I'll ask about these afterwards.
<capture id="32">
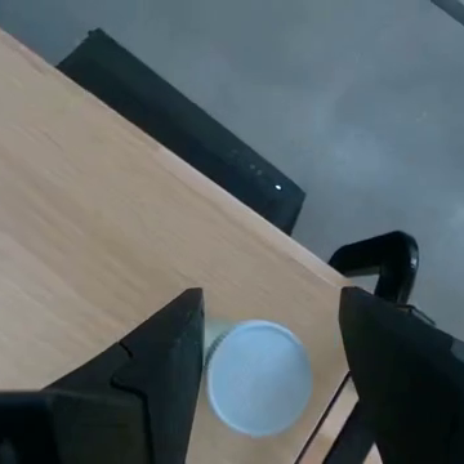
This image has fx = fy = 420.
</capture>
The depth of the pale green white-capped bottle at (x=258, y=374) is 98 millimetres.
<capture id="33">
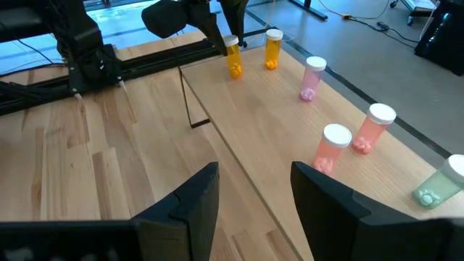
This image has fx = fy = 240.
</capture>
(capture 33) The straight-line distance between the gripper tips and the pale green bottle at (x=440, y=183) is 215 millimetres.
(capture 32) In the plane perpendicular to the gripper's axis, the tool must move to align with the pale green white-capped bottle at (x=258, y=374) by 6 millimetres to the left and 10 millimetres down.
